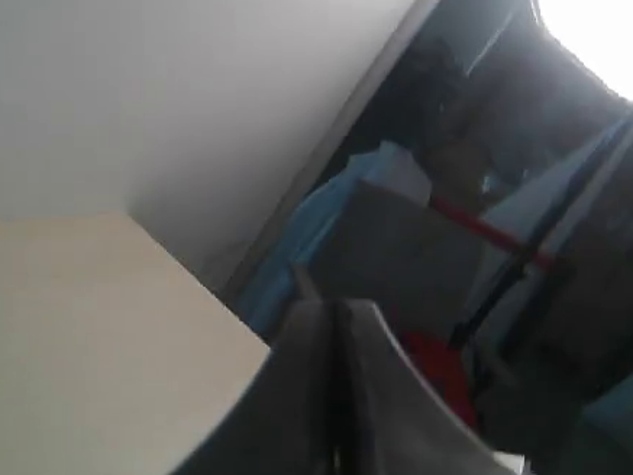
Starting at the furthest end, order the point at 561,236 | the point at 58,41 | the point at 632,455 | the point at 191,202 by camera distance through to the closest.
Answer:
1. the point at 632,455
2. the point at 561,236
3. the point at 191,202
4. the point at 58,41

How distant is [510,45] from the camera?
2.831 meters

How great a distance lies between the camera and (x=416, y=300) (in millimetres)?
1883

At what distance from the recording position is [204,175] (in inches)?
51.02

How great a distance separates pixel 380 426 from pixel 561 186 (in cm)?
206.7

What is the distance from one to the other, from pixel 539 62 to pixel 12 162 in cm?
234.1

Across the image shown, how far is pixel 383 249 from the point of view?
1767mm

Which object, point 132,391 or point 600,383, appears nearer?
point 132,391

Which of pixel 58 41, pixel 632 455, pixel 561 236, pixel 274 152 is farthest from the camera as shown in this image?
pixel 632 455

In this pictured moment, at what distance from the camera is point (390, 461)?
0.075m

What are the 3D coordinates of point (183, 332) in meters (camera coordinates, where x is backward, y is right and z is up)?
(-0.987, -0.180, -0.127)

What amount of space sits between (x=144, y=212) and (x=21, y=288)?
14.57 inches

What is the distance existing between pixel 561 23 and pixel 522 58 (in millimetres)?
1537

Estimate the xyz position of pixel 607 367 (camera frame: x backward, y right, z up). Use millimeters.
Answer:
(-2737, 1088, -478)

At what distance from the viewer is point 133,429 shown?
0.788m

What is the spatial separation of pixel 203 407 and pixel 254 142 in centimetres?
60.5

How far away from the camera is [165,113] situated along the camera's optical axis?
1067mm

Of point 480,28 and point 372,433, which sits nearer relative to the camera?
point 372,433

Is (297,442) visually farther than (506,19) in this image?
No

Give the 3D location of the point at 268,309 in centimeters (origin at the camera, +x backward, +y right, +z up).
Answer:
(-178.3, -11.7, -17.4)

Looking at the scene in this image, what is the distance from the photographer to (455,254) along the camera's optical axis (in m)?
1.882

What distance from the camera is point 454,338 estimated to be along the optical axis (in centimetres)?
202.1

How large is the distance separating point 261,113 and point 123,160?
1.027 ft
